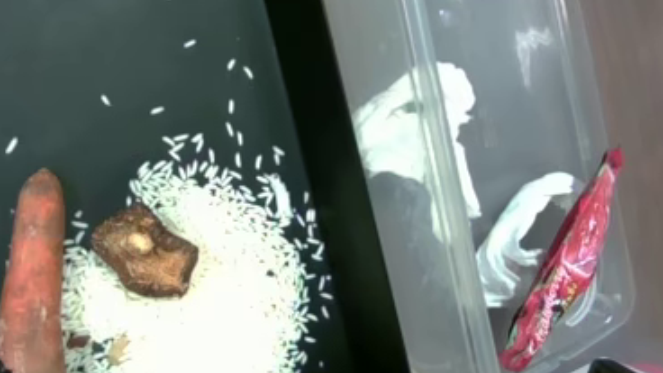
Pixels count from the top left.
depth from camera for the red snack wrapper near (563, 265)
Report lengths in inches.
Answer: 12.2 in.
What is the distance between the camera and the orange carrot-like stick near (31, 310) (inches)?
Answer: 8.2 in.
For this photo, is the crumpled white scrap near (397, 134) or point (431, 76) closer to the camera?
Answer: Point (431, 76).
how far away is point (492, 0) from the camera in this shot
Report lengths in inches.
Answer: 13.4 in.
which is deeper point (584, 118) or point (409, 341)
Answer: Point (584, 118).
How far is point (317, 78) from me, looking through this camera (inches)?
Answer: 10.6 in.
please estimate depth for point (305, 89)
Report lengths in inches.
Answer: 10.9 in.
